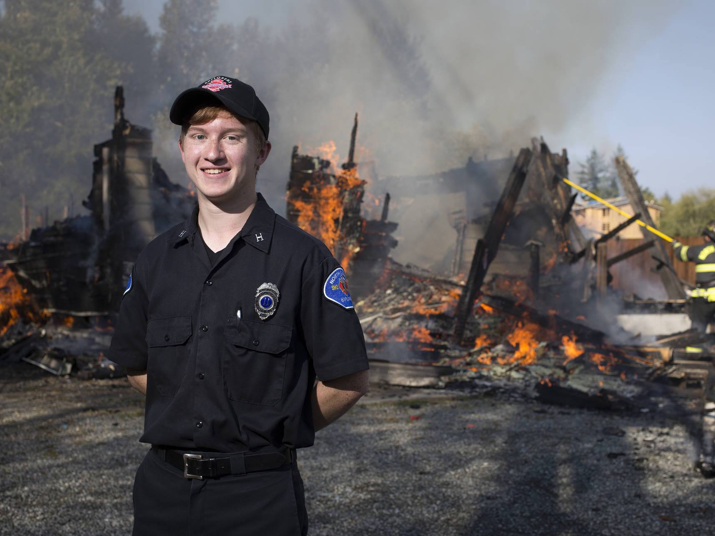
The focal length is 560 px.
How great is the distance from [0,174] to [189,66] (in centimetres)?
1902

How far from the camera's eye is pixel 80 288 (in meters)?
12.1

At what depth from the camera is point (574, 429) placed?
20.8 ft

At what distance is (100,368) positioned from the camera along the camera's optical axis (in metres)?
9.32

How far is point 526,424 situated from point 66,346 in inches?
344

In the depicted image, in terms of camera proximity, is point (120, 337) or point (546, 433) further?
point (546, 433)

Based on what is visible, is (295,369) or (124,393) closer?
(295,369)

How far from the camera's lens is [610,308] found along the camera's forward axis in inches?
476

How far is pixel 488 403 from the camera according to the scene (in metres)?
7.72

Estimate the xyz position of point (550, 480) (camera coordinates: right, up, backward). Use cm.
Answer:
(164, -181, -479)

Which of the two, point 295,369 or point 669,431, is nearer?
point 295,369

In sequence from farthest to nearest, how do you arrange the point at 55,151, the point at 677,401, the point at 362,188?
the point at 55,151 > the point at 362,188 > the point at 677,401

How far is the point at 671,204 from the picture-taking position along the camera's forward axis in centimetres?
5510

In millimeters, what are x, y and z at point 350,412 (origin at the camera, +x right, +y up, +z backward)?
(-92, -1845, -7079)

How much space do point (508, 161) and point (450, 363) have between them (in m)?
13.1

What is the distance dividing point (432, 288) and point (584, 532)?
9600 millimetres

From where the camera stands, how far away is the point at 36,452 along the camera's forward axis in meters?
5.29

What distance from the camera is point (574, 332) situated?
10075mm

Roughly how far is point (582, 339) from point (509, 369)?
5.80 feet

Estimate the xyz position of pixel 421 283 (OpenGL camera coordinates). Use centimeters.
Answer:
(158, -38, -1378)

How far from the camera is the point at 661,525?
13.0 feet

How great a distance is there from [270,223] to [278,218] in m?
0.11

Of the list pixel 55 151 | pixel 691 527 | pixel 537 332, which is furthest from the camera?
pixel 55 151
